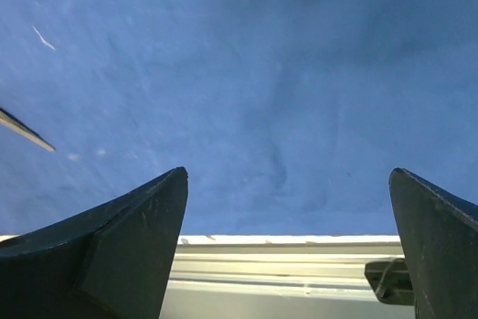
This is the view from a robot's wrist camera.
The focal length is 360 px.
Input: how far in front of the tool tip is the tweezers at (1, 116), along the approach
Use centimetres.
Output: 13.0 cm
Input: what's the side-to-side gap from the fingers to the tweezers at (1, 116)
Use centimetres.
Output: left 25.7 cm
